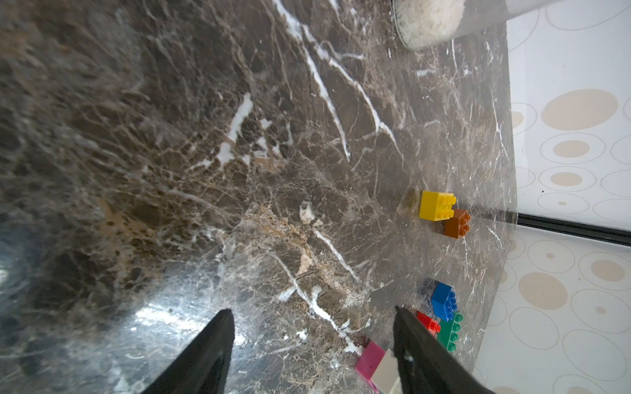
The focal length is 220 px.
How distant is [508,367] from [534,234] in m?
0.416

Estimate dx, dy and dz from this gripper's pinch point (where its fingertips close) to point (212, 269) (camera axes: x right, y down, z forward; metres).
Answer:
(-0.056, -0.013, 0.027)

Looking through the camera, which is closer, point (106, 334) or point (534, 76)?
point (106, 334)

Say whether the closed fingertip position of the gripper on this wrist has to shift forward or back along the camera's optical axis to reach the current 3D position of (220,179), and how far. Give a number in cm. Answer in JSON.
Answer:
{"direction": "forward", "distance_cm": 2.3}

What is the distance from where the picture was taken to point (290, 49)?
5.24 inches

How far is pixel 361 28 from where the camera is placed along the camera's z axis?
6.60 inches

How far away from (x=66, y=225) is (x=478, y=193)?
1.751ft

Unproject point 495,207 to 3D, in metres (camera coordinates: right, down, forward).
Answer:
(0.437, 0.023, 0.524)

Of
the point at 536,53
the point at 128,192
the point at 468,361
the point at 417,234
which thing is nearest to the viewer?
the point at 128,192

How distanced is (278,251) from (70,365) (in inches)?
4.02

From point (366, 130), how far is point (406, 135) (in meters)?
0.067

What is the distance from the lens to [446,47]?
0.257 metres

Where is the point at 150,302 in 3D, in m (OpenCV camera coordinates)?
(-0.078, 0.048, 0.106)

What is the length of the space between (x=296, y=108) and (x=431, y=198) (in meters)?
0.202

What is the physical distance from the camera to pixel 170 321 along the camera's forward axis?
0.370ft

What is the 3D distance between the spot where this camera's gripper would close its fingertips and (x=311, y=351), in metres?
0.114

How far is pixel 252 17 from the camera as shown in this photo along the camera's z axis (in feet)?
0.384

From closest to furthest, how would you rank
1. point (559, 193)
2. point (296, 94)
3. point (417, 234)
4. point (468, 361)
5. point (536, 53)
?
point (296, 94), point (417, 234), point (536, 53), point (468, 361), point (559, 193)

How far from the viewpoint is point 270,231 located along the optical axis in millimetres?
143

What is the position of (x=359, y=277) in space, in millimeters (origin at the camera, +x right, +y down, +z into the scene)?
(46, 73, 213)

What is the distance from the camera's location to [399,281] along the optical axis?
0.877 ft

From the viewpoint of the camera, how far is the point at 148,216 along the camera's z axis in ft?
0.331

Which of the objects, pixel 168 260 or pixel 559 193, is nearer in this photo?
pixel 168 260

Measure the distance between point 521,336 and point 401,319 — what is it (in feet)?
2.902

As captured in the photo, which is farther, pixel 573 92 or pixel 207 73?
pixel 573 92

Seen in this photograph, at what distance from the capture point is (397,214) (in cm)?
24.1

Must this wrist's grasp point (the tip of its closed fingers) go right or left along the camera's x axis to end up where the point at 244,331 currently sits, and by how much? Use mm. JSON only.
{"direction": "left", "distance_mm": 44}
